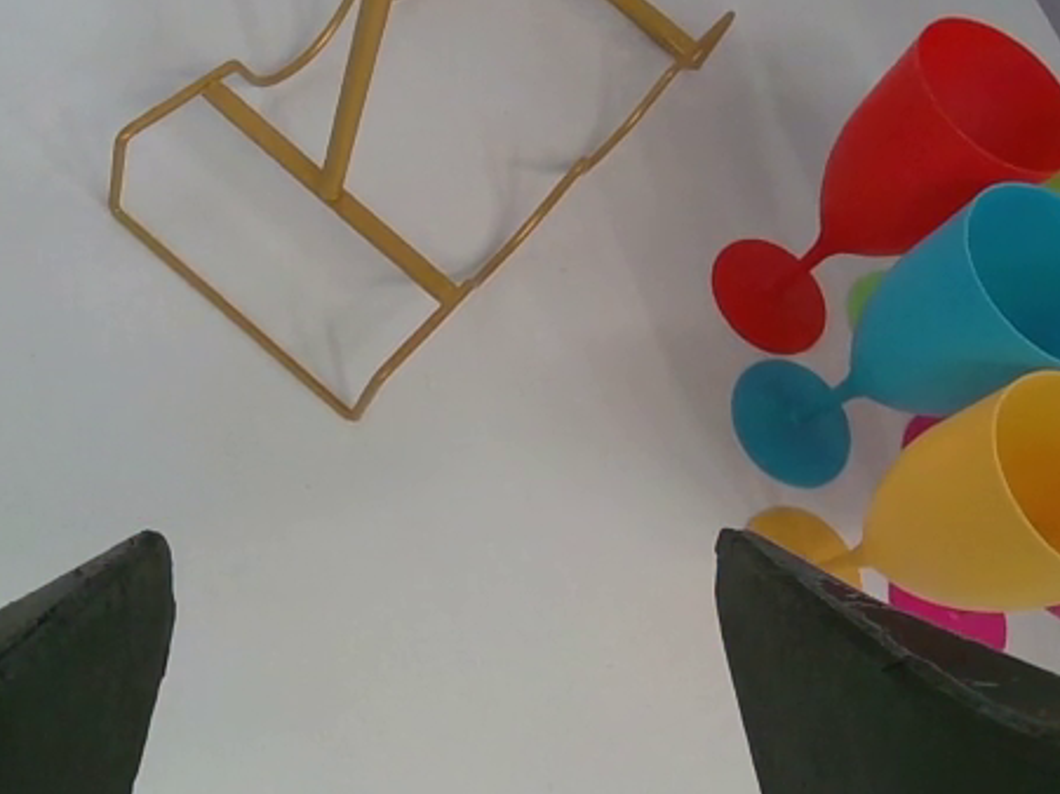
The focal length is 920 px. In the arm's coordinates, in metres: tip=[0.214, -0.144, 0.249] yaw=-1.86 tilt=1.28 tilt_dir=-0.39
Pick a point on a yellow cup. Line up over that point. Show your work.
Yellow cup: pixel (1042, 499)
Spot straight below the gripper: (270, 710)
Offset right in the picture ≈ 0.288 m
Offset up in the picture ≈ 0.075 m
Picture right, in the arm's axes = (cos(yaw), sin(yaw)) = (cos(-1.86), sin(-1.86)) = (-0.285, -0.958)
Picture up, in the arm's axes = (-sin(yaw), cos(yaw)) = (0.958, -0.285)
Move = offset right × picture right + offset up × picture up = 0.288 × (-0.285, -0.958) + 0.075 × (0.958, -0.285) = (-0.010, -0.297) m
Goal = tip + move = (0.214, -0.144) + (-0.010, -0.297) = (0.204, -0.441) m
Length of the move = √((-0.010)² + (-0.297)²) = 0.297 m
Lined up already (within 0.02 m)? 0.297 ≥ 0.02, so no
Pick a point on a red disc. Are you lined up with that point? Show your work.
Red disc: pixel (774, 311)
Spot straight below the gripper: (270, 710)
Offset right in the picture ≈ 0.267 m
Offset up in the picture ≈ 0.224 m
Picture right, in the arm's axes = (cos(yaw), sin(yaw)) = (cos(-1.86), sin(-1.86)) = (-0.285, -0.958)
Picture up, in the arm's axes = (-sin(yaw), cos(yaw)) = (0.958, -0.285)
Move = offset right × picture right + offset up × picture up = 0.267 × (-0.285, -0.958) + 0.224 × (0.958, -0.285) = (0.138, -0.320) m
Goal = tip + move = (0.214, -0.144) + (0.138, -0.320) = (0.352, -0.464) m
Length of the move = √(0.138² + (-0.320)²) = 0.348 m
Lined up (within 0.02 m)? 0.348 ≥ 0.02, so no
